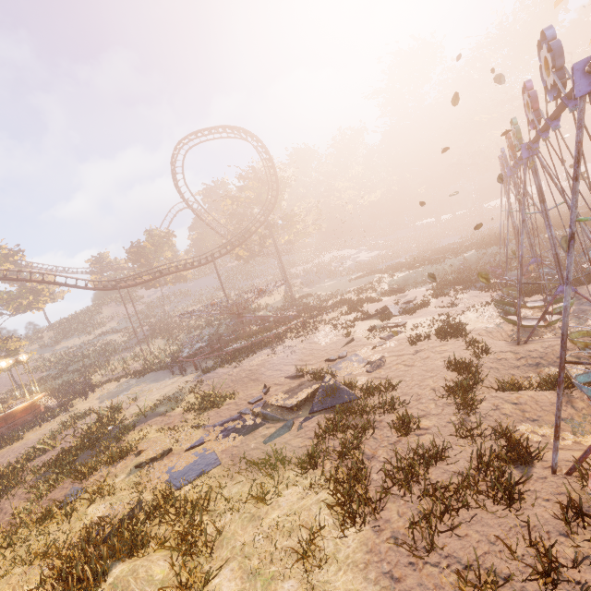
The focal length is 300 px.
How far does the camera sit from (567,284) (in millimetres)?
4488

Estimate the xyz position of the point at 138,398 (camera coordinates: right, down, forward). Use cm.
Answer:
(-1007, 659, 1891)

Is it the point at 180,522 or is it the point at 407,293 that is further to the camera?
the point at 407,293

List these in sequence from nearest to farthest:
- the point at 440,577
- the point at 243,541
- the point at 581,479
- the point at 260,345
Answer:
the point at 440,577 < the point at 581,479 < the point at 243,541 < the point at 260,345

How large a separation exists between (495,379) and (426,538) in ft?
17.6

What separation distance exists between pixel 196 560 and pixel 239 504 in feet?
4.07

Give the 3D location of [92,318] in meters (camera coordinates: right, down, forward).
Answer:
(-44.76, 5.00, 65.25)

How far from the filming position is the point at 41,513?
8.79 metres

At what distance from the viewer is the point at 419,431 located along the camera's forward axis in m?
7.44

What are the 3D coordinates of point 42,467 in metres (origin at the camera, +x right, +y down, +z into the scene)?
(-10.55, 7.17, 12.30)

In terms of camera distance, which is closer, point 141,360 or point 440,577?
point 440,577

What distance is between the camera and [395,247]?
57406mm

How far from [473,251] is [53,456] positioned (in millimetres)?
33928

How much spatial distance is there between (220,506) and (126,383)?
878 inches

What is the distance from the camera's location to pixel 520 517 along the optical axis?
4.64 m

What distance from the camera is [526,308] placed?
13.5 metres

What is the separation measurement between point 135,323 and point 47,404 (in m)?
32.5

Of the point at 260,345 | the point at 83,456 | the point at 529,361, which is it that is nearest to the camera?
the point at 529,361

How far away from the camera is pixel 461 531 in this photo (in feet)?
15.7

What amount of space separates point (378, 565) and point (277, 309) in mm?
33136

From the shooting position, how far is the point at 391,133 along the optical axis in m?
63.3

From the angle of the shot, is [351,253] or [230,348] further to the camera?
[351,253]

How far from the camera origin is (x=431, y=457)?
21.3ft
